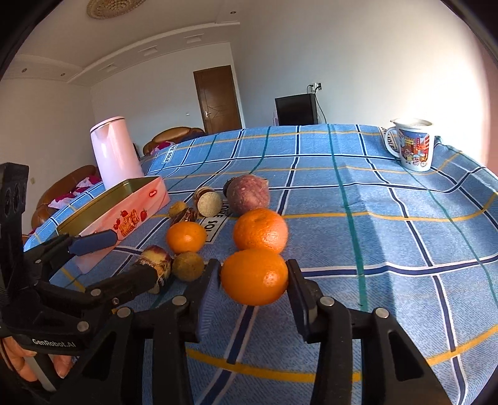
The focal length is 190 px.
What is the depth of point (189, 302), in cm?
7.1
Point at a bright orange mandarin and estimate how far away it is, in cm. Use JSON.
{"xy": [255, 276], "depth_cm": 9.5}
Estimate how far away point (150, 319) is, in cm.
6.2
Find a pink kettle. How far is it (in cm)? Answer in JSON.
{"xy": [118, 163], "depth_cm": 43.0}
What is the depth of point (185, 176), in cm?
41.0
